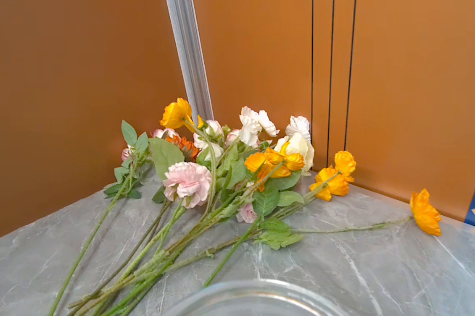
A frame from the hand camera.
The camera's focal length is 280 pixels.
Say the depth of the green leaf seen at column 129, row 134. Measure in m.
I'd say 0.624 m.

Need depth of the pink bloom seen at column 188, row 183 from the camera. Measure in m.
0.434 m, roughly.

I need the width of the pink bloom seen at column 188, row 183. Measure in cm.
I'd estimate 6.7 cm.

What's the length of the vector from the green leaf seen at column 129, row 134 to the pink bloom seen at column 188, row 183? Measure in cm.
28.1 cm or so.

